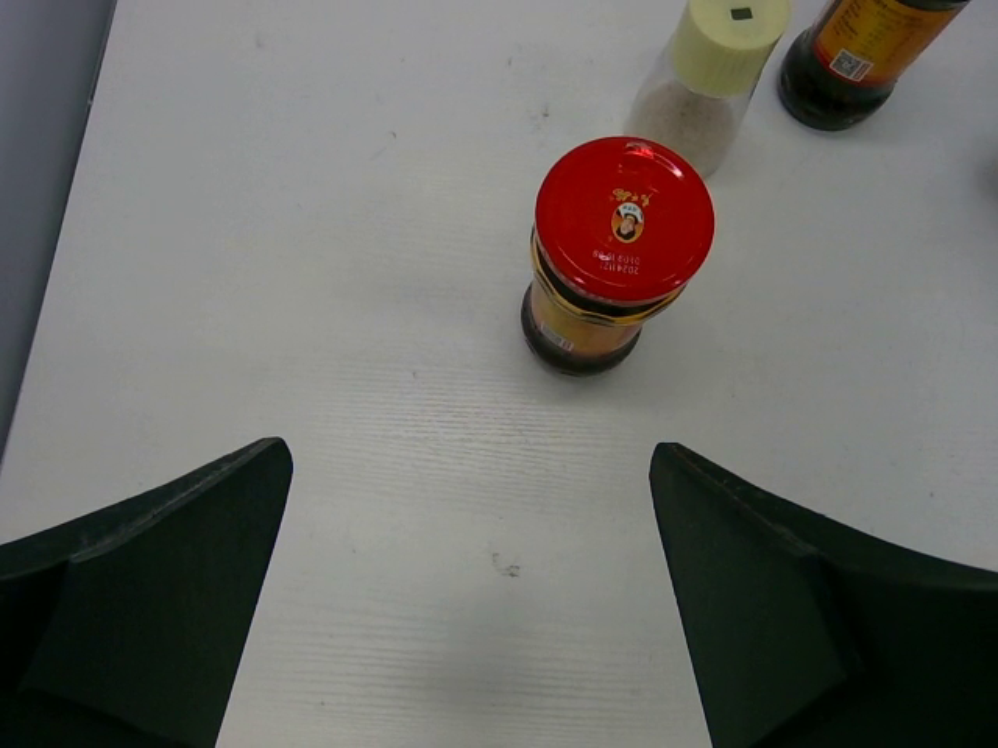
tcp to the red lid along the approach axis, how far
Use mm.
102 millimetres
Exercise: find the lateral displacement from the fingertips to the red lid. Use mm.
right: 52 millimetres
